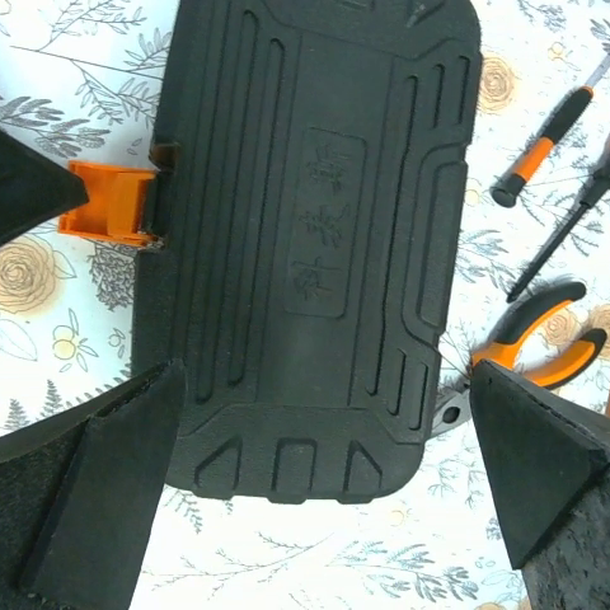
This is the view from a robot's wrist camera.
To grasp the slim screwdriver at [568, 113], the jaws have to slide right.
Moving straight along its axis, the tool tip reaches the level of the slim screwdriver at [568, 113] after 0.212 m.
